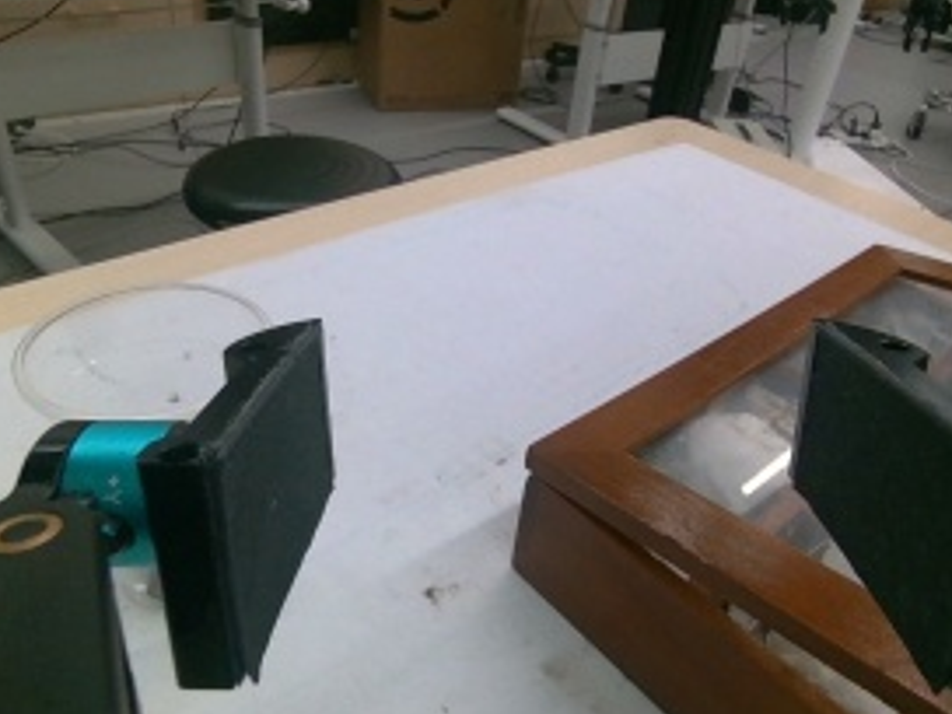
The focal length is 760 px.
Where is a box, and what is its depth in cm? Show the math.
Position in the image: (442, 8)
Edges: (362, 26), (523, 26)
Size in the image = 523 − 362 = 161 px
Physical size ≈ 55.4 cm
Depth = focal length × physical size ÷ size in the image = 760 × 55.4 ÷ 161 = 261.5 cm
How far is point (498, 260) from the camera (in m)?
0.477
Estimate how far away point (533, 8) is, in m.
2.903
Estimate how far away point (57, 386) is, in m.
0.342
